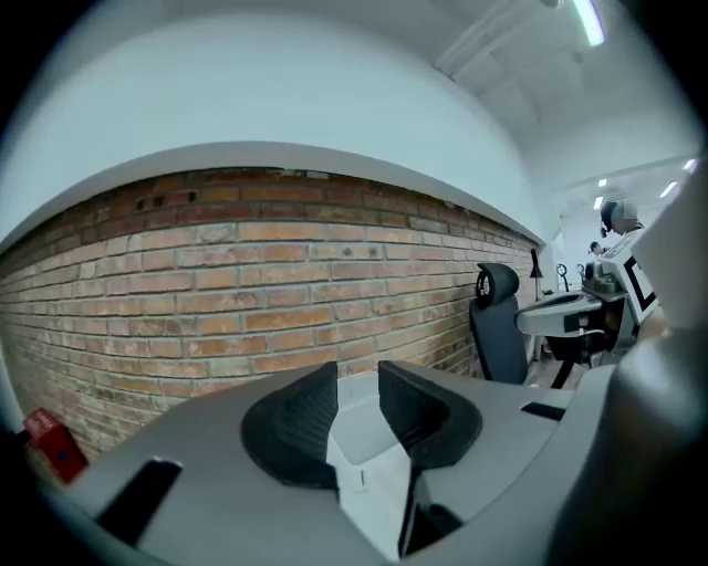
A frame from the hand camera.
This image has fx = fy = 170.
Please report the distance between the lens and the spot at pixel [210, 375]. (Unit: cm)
approx. 32.0 cm
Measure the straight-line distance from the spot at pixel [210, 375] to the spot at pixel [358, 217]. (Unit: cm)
approx. 61.2 cm
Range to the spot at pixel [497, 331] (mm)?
approx. 504 mm
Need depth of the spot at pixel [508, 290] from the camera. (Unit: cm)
approx. 55.0 cm
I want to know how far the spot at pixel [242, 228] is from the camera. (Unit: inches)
approx. 14.5 in
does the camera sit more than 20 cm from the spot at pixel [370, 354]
yep
